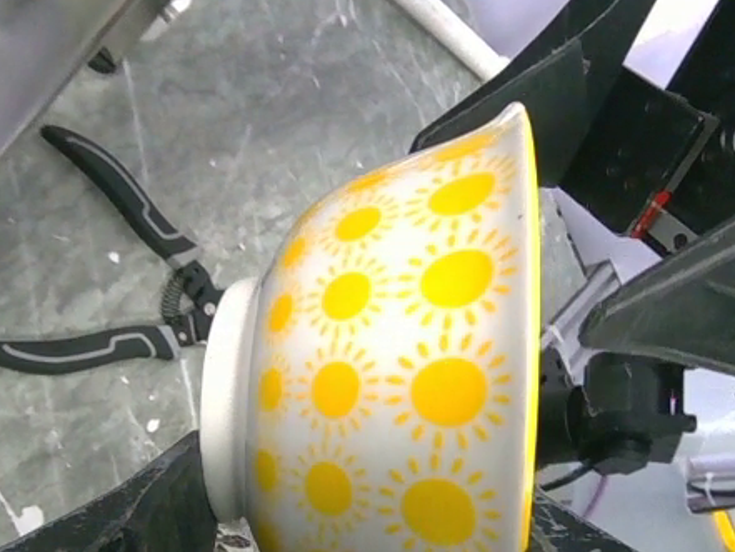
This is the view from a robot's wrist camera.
Q1. what's the side-to-side gap from the fingers to the glossy sun-pattern bowl at <370, 352>
A1. 0.2 in to the right

